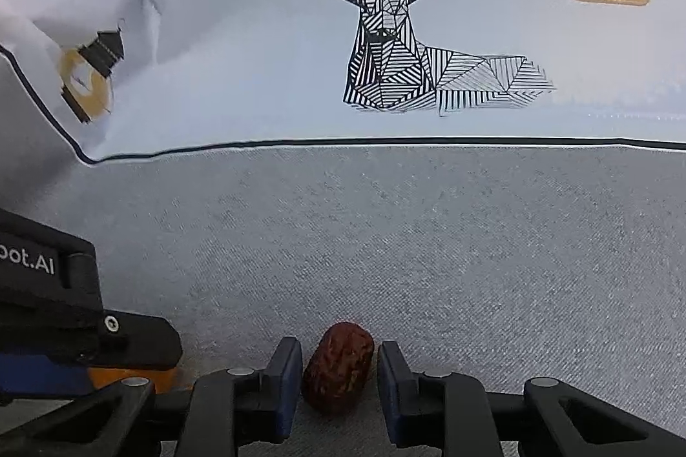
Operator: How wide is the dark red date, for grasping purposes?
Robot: 0.021m
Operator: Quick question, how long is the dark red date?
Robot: 0.033m
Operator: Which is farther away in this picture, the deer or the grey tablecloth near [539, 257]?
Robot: the deer
